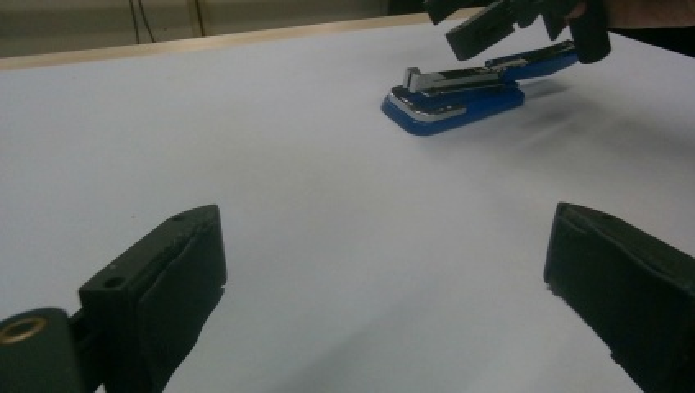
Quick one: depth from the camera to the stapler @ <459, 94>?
~29.3 centimeters

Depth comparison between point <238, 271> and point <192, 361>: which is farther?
point <238, 271>

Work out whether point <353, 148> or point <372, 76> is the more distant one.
point <372, 76>

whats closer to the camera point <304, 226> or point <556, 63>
point <304, 226>

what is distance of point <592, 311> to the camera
~7.9 centimeters

